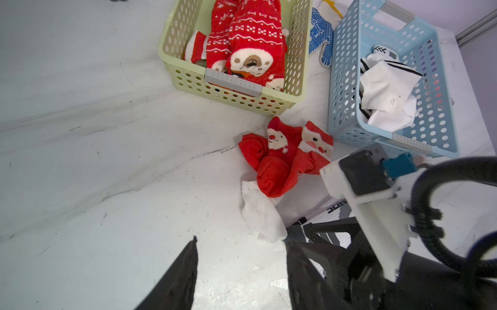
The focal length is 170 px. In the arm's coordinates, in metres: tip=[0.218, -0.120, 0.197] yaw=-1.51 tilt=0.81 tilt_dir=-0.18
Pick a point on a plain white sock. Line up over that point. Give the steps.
Plain white sock: at (262, 215)
Going straight down, the gripper lands at: (215, 226)
Error right in the image ≈ 0.064 m
Error up in the image ≈ 0.016 m
Image right, in the arm's axes = (cos(yaw), sin(yaw)) = (cos(-1.51), sin(-1.51)) = (0.061, -0.998)
Image up, in the arm's axes = (-sin(yaw), cos(yaw)) = (0.998, 0.061)
Move = error right · image right + error up · image up = 0.064 · (0.061, -0.998) + 0.016 · (0.998, 0.061) = (0.020, -0.063) m
Goal = tip + move = (0.218, -0.120) + (0.020, -0.063) = (0.238, -0.183) m
Distance to move = √(0.020² + (-0.063)²) = 0.066 m
Lined up to begin with (within 0.02 m)? 0.066 ≥ 0.02, so no
